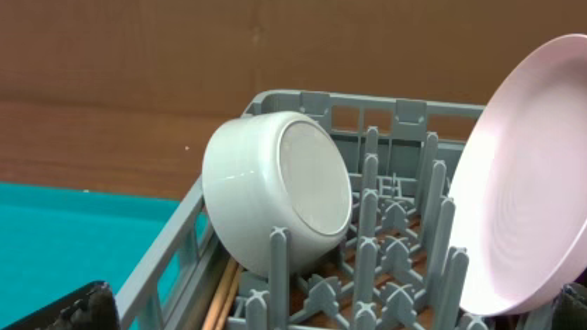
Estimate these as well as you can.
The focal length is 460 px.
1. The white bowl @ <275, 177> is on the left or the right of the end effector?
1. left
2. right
1.
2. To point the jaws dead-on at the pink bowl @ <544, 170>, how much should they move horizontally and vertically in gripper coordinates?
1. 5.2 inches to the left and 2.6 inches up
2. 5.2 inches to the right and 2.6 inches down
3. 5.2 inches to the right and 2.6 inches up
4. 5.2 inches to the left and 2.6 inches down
2.
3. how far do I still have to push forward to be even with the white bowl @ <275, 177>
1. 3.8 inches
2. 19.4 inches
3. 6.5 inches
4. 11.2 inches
3.
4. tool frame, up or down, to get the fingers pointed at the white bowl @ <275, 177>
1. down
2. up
1.
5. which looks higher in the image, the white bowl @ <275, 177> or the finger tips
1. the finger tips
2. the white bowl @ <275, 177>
2.
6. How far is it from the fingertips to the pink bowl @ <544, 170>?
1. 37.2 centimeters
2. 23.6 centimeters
2.
